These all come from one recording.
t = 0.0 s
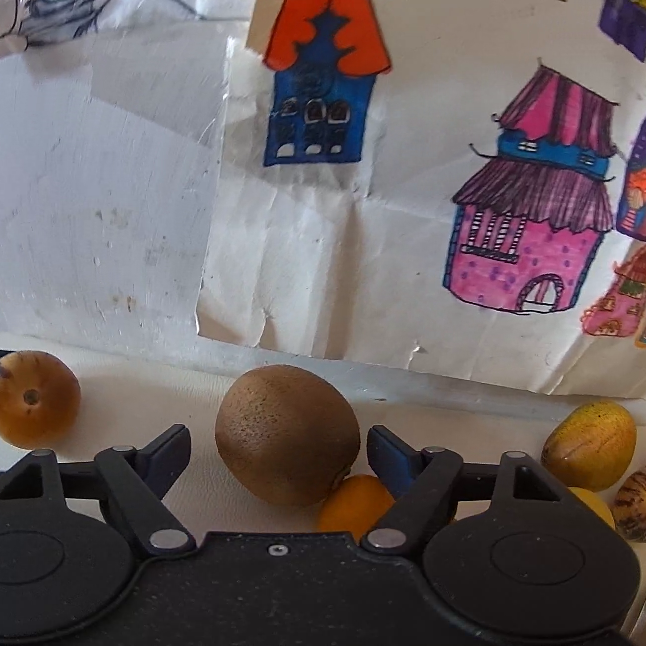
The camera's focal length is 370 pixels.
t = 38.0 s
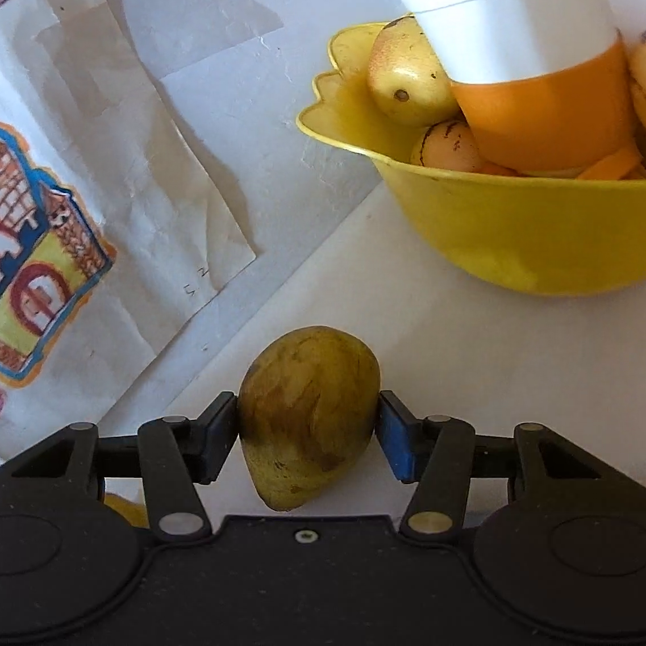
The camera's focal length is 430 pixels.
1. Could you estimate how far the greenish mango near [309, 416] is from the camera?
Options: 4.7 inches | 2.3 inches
4.7 inches
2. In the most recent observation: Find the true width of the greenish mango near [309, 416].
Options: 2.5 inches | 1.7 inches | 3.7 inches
1.7 inches
